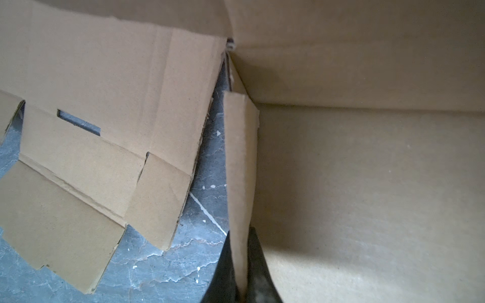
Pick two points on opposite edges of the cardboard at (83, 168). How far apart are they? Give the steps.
Physical size ≈ 18.9 cm
Opposite edges: (63, 277), (113, 18)
Size in pixels = √((113 - 63)² + (277 - 18)²) = 264 px
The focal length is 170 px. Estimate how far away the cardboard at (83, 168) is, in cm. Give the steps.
Depth = focal length · physical size / size in pixels = 170 · 18.9 / 264 = 12.2 cm
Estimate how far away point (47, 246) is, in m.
0.140
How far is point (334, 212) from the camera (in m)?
0.094
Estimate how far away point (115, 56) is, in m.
0.131
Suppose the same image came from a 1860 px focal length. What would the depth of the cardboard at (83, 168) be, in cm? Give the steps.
Depth = focal length · physical size / size in pixels = 1860 · 18.9 / 264 = 133.2 cm
